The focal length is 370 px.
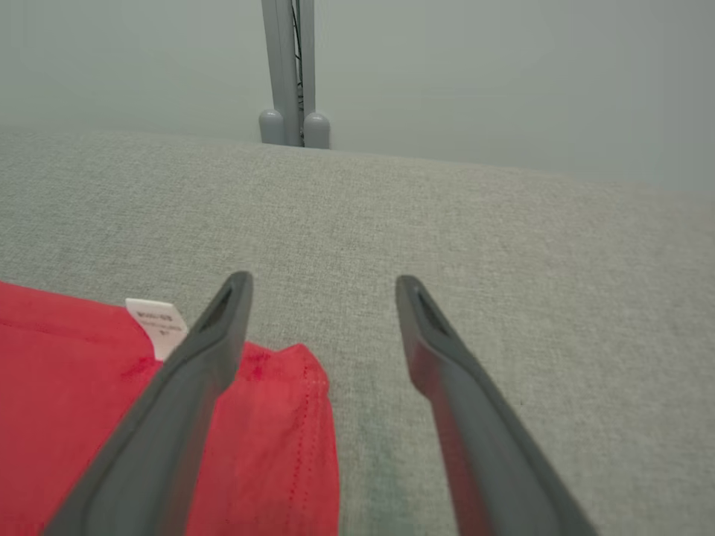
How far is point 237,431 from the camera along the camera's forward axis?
124 mm

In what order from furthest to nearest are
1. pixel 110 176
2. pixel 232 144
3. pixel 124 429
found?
pixel 232 144 > pixel 110 176 > pixel 124 429

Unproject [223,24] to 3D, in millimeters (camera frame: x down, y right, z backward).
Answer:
(-312, -171, -439)

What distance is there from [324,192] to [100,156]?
0.17 meters

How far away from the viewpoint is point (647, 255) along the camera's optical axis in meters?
0.22

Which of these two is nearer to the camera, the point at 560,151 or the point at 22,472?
the point at 22,472

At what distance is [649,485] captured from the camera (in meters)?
0.14

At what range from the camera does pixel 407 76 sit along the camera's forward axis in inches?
18.59

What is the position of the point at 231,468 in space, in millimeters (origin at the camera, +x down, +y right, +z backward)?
(67, -42, -118)

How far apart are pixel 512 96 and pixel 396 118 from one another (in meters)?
0.15

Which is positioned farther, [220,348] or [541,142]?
[541,142]

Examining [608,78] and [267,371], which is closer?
[267,371]

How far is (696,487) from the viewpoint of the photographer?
5.56 inches

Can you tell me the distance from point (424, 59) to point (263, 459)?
47.9 centimetres

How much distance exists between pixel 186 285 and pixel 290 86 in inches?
16.69

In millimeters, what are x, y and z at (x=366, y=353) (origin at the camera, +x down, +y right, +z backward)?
(37, 3, -161)

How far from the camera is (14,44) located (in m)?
0.48

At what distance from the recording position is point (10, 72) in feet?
1.68

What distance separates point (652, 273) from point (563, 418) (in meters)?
0.12

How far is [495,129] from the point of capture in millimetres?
514

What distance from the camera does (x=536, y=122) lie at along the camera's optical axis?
0.50m

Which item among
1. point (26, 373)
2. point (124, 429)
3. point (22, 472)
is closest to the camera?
point (124, 429)

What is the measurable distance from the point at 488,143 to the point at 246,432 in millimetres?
522
